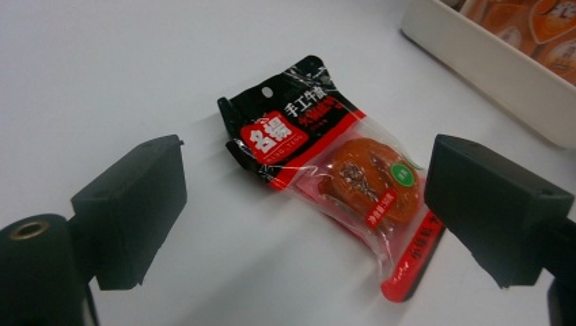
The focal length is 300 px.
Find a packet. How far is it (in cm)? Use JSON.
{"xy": [306, 141], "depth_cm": 19.3}
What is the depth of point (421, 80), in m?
0.29
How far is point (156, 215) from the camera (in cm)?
7.9
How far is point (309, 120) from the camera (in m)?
0.21
